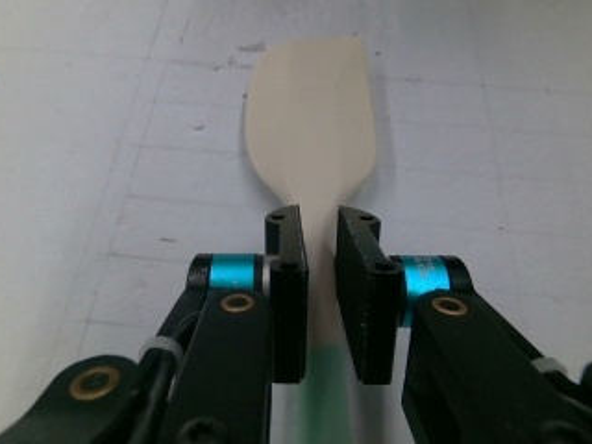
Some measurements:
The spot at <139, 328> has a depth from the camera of 106 mm.
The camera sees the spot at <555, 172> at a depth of 138 mm.
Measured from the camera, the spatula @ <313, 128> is 122 mm away.
